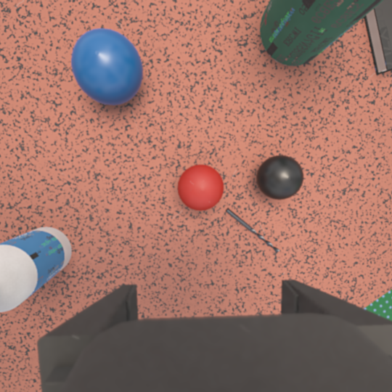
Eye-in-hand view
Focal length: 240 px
(1) Estimate the camera's range to the bottle at (1, 277).
(1) 27.7 centimeters
(2) 16.1 centimeters
Solution: (2) 16.1 centimeters
(2) Work out which of the spot at pixel (143, 194) and the ball at (200, 187) is closer to the camera.
(1) the ball at (200, 187)
(2) the spot at pixel (143, 194)
Solution: (1) the ball at (200, 187)
(3) distance from camera to the spot at pixel (3, 152)?
(1) 12.4 centimeters
(2) 23.0 centimeters
(3) 42.9 centimeters
Solution: (2) 23.0 centimeters
(4) Camera-to-spot at pixel (15, 167) range?
(1) 2.6 centimeters
(2) 5.4 centimeters
(3) 23.2 centimeters
(4) 11.2 centimeters
Solution: (3) 23.2 centimeters
(5) Is the spot at pixel (188, 10) in excess of 10 centimeters from the lens?
(1) Yes
(2) No
Solution: (1) Yes
(6) Quick one: depth of the spot at pixel (369, 123)?
(1) 16.8 centimeters
(2) 25.1 centimeters
Solution: (2) 25.1 centimeters
